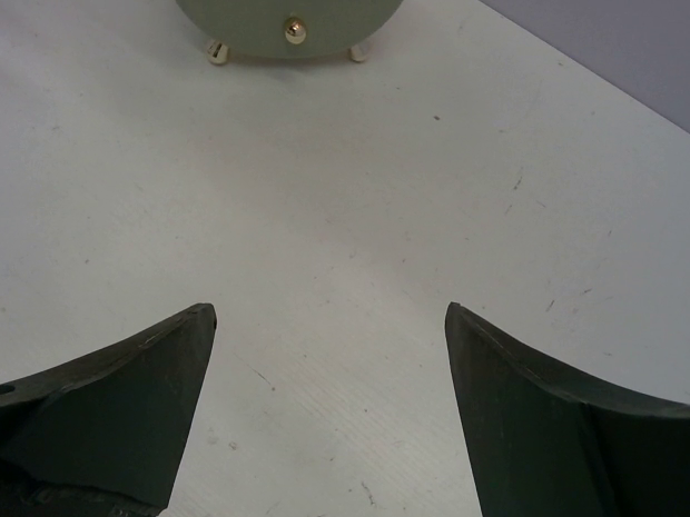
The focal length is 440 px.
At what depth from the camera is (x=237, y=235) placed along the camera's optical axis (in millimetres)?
381

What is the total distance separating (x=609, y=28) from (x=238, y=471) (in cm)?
60.6

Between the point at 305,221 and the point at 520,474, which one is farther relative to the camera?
the point at 305,221

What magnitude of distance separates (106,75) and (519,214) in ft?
1.43

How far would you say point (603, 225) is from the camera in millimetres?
443

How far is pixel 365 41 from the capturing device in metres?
0.51

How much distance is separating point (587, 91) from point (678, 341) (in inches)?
12.26

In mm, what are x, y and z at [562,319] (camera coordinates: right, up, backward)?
(197, -55, -390)

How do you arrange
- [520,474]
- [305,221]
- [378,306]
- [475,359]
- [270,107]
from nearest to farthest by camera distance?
[520,474] < [475,359] < [378,306] < [305,221] < [270,107]

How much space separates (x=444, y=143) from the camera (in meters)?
0.46

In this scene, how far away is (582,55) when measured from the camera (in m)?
0.54

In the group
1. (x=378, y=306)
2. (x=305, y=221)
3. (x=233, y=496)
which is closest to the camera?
(x=233, y=496)

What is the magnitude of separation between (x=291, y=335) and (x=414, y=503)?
0.15 metres

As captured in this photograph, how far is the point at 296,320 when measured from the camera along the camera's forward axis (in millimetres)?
356

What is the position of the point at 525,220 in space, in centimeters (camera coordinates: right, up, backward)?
(18.0, 3.8, -43.2)

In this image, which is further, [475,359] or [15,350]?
[15,350]

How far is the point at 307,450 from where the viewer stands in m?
0.31

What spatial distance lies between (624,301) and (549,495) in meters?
0.40

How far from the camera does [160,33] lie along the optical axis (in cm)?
47.2

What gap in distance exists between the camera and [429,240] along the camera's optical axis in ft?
1.33

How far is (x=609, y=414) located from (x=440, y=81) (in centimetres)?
49.9

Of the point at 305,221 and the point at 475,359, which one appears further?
the point at 305,221

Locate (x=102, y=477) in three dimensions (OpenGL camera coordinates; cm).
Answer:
(-4.6, -4.2, -8.2)
